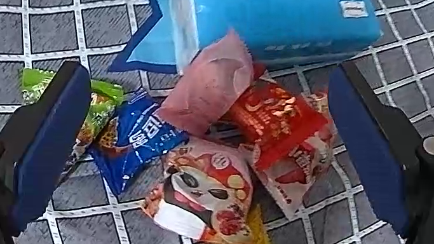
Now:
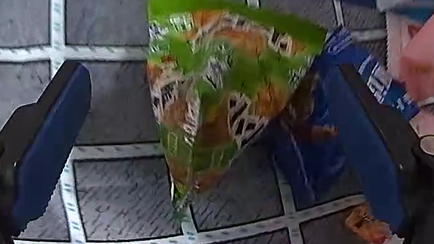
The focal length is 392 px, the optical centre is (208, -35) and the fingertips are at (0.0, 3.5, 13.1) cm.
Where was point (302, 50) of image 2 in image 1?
[104, 101]
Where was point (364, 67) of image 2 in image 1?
[146, 112]
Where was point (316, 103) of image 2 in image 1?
[119, 133]
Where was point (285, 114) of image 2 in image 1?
[99, 141]
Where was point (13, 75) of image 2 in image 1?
out of view
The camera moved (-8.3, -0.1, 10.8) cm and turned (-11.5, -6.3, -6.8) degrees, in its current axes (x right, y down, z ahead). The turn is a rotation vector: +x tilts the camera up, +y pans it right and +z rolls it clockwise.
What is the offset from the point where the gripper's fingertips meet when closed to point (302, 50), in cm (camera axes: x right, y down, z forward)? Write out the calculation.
Same point in image 1: (104, 101)
Lens distortion: too large to triangulate
Estimated depth: about 14.6 cm
Right of the camera: about 3.6 cm
Down from the camera: about 3.3 cm
Offset = (right, down, depth) - fingertips = (3.6, 3.3, 14.6) - (0.0, 3.5, 13.1) = (3.6, -0.2, 1.5) cm
Is that point where the fingertips would close? maybe
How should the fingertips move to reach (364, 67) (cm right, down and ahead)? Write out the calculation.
Same point in image 1: (146, 112)
Lens distortion: too large to triangulate
Estimated depth: about 14.6 cm
Right of the camera: about 6.3 cm
Down from the camera: about 4.1 cm
Offset = (right, down, depth) - fingertips = (6.3, 4.1, 14.6) - (0.0, 3.5, 13.1) = (6.3, 0.6, 1.5) cm
Is that point where the fingertips would close? no
